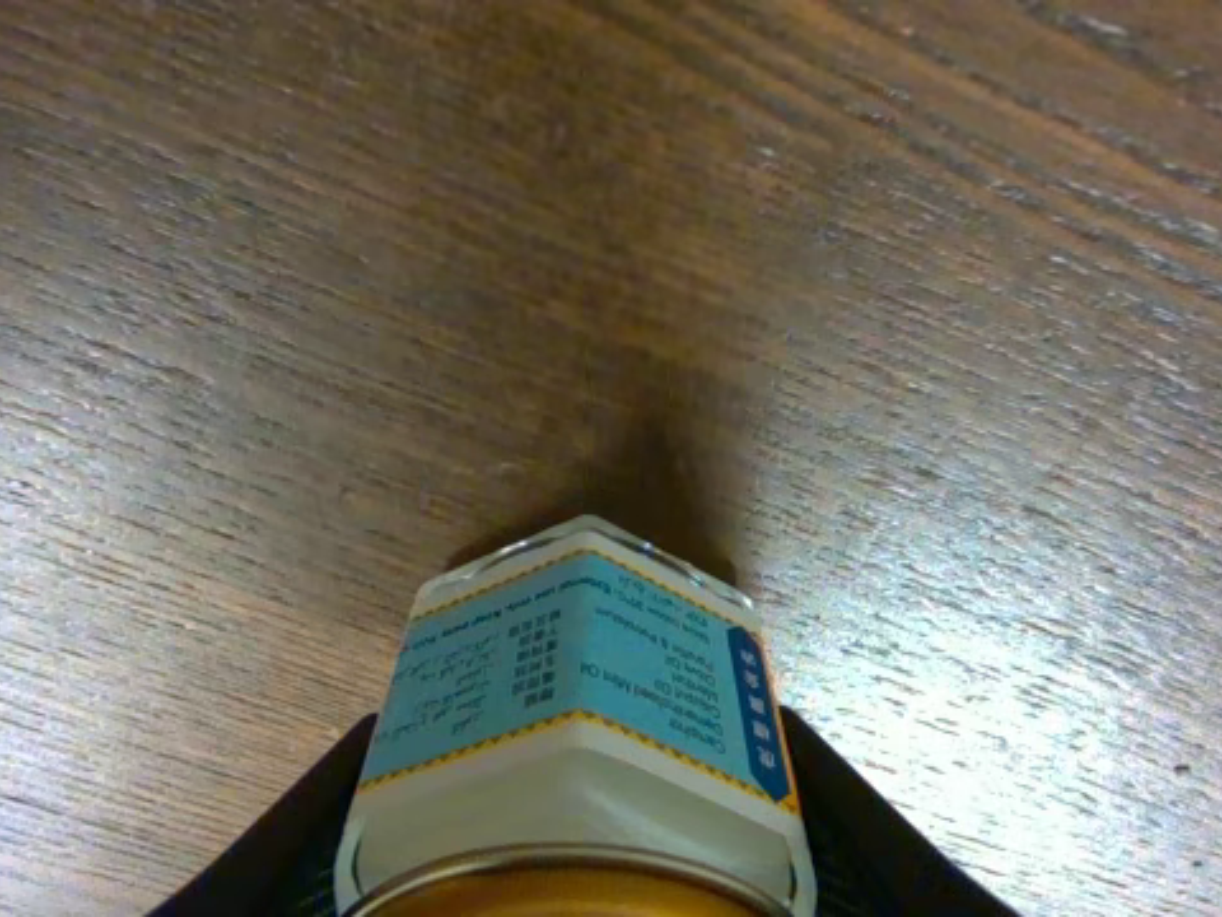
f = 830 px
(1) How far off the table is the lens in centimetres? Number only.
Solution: 7.9
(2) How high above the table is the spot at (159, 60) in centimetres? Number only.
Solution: 0.0
